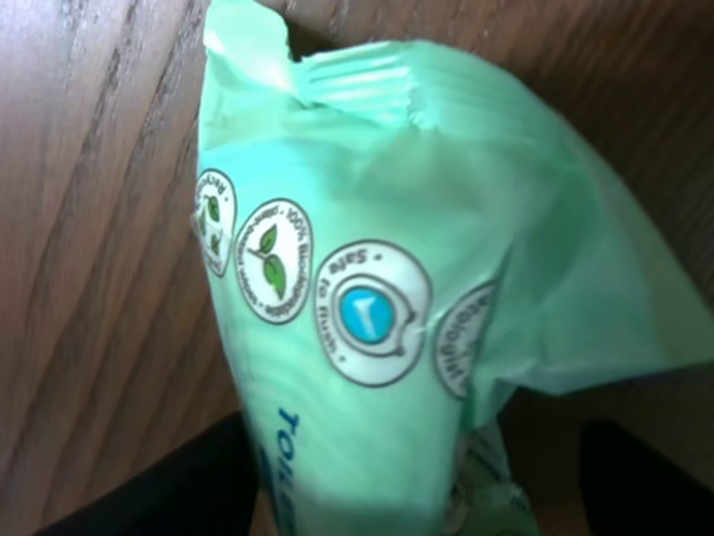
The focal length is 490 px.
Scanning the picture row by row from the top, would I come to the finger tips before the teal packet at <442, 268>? No.
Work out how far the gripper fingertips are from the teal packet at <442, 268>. 0.060 m.
